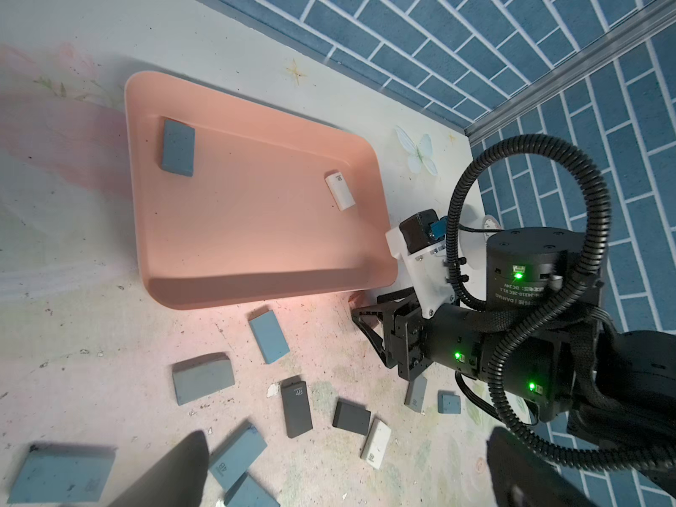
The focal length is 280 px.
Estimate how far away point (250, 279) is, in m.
0.286
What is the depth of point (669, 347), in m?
0.173
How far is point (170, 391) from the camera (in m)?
0.228
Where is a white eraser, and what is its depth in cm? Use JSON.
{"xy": [336, 182], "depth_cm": 37.4}
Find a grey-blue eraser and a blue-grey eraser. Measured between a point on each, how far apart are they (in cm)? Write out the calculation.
Grey-blue eraser: pixel (268, 333), depth ≈ 27.9 cm
Blue-grey eraser: pixel (243, 448), depth ≈ 24.6 cm
Gap across the image ≈ 8.7 cm
Depth gap = 27.9 − 24.6 = 3.3 cm
Straight-line distance = √(gap across the image² + depth gap²) = √(8.7² + 3.3²) = 9.3 cm
